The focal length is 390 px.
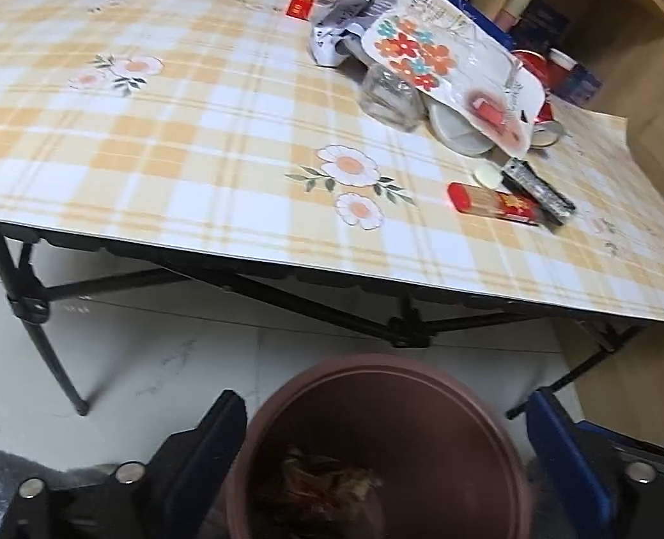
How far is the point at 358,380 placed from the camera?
341mm

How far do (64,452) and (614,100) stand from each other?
1.309 m

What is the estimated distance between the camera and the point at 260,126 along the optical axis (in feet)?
0.735

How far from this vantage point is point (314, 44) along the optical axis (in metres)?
0.308

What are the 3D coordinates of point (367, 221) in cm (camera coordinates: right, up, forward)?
(1.8, 2.5, 20.1)

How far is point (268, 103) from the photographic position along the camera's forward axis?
24.4 centimetres

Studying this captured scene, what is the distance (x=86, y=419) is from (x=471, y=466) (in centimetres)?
55.3

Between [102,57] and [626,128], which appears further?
[626,128]

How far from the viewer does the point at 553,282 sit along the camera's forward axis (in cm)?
22.8

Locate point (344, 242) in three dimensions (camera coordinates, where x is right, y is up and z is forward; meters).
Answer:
(0.006, 0.013, 0.186)

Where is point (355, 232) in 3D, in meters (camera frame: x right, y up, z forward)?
(0.012, 0.018, 0.194)

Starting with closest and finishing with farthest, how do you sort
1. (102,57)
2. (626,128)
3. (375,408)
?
(102,57) < (375,408) < (626,128)

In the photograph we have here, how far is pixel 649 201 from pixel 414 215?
581 millimetres

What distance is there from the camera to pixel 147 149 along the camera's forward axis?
7.14 inches

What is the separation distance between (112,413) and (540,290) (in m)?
0.604

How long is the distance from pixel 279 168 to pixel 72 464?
0.562 meters

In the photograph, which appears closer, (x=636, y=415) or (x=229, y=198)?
(x=229, y=198)

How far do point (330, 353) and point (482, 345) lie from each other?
1.200ft

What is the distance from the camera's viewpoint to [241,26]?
32.4 centimetres

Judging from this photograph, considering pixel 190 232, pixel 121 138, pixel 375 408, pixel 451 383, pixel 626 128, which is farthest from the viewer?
pixel 626 128

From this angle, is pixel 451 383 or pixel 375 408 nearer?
pixel 451 383

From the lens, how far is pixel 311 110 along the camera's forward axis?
0.255 m

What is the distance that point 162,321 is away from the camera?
0.645 m
